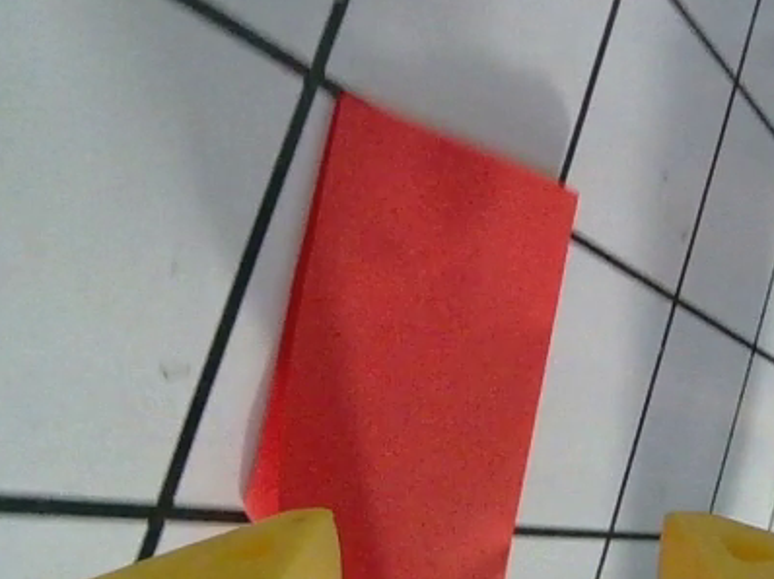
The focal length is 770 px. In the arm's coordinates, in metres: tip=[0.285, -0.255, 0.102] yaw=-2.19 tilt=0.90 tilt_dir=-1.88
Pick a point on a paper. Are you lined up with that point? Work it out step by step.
Paper: at (421, 381)
Going straight down, the gripper lands at: (132, 373)
Gap right in the picture ≈ 0.077 m
Gap up in the picture ≈ -0.024 m
Picture right, in the arm's axes = (cos(yaw), sin(yaw)) = (cos(-2.19), sin(-2.19)) = (-0.580, -0.814)
Picture up, in the arm's axes = (-sin(yaw), cos(yaw)) = (0.814, -0.580)
Move = gap right × picture right + gap up × picture up = 0.077 × (-0.580, -0.814) + (-0.024) × (0.814, -0.580) = (-0.064, -0.049) m
New position = tip + move = (0.285, -0.255) + (-0.064, -0.049) = (0.221, -0.304) m
Distance to move = √((-0.064)² + (-0.049)²) = 0.081 m
Lined up (within 0.02 m)? 0.081 ≥ 0.02, so no
